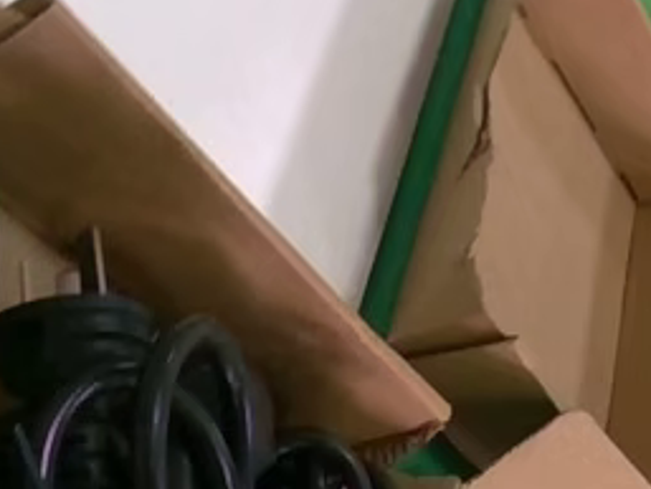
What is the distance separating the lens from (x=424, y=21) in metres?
0.46

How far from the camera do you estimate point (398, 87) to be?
1.399 ft

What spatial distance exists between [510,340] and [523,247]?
14.9 cm

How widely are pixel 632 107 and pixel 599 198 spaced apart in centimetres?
5.1

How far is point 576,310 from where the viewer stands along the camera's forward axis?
0.51 meters

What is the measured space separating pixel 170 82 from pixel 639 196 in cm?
35.4

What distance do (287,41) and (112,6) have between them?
8.4 cm

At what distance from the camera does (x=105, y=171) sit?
0.24 meters

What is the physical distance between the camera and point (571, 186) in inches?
20.84

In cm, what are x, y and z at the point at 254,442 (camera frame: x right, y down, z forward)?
(-1.7, 4.7, 23.4)

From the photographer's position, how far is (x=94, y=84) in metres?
0.22

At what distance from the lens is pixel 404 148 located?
42.0 centimetres

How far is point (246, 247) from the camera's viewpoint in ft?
0.83

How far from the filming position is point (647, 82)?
1.735 feet

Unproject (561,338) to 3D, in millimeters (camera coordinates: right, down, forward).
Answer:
(113, 46, 487)

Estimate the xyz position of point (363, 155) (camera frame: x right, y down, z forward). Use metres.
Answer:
(0.014, -0.035, 0.395)

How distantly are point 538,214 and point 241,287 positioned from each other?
0.854 feet
